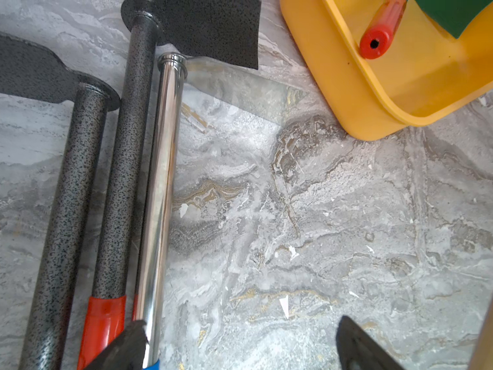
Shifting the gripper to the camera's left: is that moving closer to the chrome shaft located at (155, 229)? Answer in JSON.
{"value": "yes"}
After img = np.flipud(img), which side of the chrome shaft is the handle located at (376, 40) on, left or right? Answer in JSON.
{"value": "right"}
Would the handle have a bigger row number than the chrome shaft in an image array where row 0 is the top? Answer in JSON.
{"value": "no"}
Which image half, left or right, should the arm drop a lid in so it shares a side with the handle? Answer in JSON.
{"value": "right"}
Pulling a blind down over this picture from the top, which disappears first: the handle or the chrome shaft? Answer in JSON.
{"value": "the handle"}
